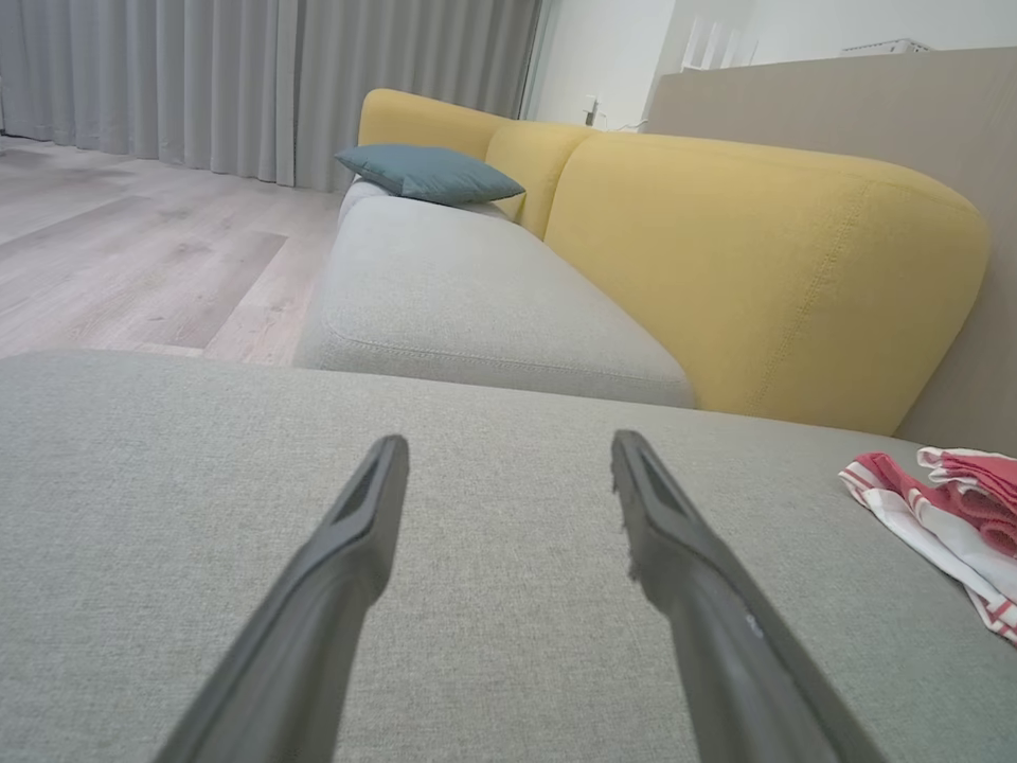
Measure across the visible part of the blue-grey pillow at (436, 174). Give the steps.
True size: about 65.6 cm
Endpoints: (336, 156), (523, 191)
Size in pixels = sqrt((523 - 336)^2 + (191 - 156)^2) = 190 px
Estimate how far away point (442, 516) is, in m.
0.302
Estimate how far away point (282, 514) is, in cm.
27.9
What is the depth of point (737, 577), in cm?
7.1
